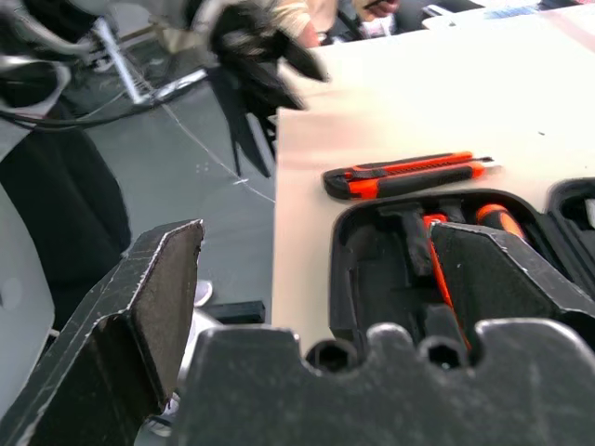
Query: Need to know the nearer one: pixel (403, 265) or pixel (307, 213). Reply in plain English.
Result: Pixel (403, 265) is closest.
Query: how far away is pixel (493, 68) from pixel (403, 265)
(in cm) Reply in plain English.
Result: About 34.0 cm, straight-line.
Query: How far back from the lens is pixel (493, 68) in cm? Reply in plain English.
Result: I'd estimate 45.9 cm.
Query: Please determine how far apart pixel (361, 160) and pixel (158, 262) are. (in cm) Reply in plain English.
Result: Around 31.7 cm.
Query: What is the depth value of pixel (158, 262) in cm? Reply in plain English.
Result: Around 6.9 cm.
Query: camera to pixel (361, 160) distance pls
(in cm) Reply in plain English.
Result: Approximately 36.6 cm.
Query: Is pixel (478, 102) nearer than 76 cm to the camera or not? (Y/N)
Result: Y
